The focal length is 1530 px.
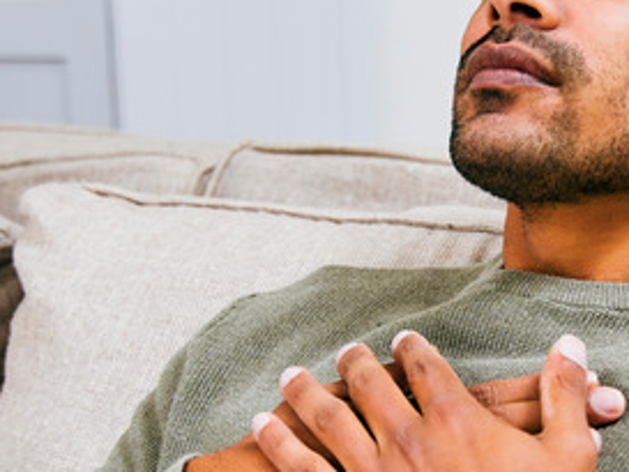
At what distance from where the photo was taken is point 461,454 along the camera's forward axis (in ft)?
2.66

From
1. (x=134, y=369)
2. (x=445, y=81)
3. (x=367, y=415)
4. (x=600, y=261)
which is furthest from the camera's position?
(x=445, y=81)

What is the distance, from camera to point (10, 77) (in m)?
3.08

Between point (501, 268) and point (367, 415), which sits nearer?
point (367, 415)

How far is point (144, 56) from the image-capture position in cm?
289

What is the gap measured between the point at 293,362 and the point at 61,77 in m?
2.02

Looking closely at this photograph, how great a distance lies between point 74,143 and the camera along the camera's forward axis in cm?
174

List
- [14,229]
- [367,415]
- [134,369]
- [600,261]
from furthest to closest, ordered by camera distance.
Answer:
[14,229] > [134,369] > [600,261] > [367,415]

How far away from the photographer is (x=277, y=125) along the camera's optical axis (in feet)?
9.73

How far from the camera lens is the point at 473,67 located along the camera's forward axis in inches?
40.3

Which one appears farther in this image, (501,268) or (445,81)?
(445,81)

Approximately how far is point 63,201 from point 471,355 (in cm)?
52

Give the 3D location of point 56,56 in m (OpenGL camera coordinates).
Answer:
(-0.49, 0.34, -2.99)

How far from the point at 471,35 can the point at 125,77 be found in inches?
73.9

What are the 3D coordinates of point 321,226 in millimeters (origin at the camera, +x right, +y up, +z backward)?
(6, 8, -1283)

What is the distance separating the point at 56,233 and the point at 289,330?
329mm

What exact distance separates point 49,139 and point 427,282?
77 cm

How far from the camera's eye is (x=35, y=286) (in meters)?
1.32

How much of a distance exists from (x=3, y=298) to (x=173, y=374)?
0.38 m

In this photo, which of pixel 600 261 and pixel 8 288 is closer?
pixel 600 261

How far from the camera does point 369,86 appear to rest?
9.62 feet

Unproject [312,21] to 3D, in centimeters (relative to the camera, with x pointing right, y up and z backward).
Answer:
(0, 40, -290)

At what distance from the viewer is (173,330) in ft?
4.05
